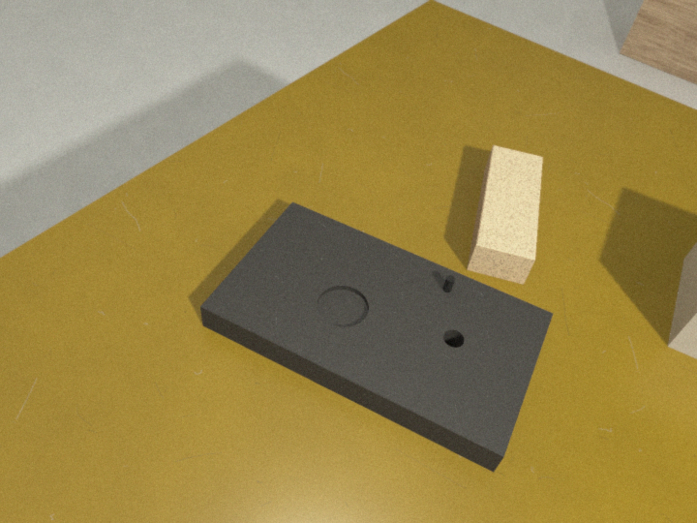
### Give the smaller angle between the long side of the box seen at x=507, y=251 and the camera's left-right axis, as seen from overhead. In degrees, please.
75

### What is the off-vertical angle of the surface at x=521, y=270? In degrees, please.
0

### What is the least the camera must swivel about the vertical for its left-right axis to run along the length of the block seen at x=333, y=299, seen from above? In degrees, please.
27

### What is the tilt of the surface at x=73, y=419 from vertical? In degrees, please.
90

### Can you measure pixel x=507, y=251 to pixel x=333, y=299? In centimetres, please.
13.2

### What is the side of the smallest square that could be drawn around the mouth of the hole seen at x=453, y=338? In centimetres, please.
1.4

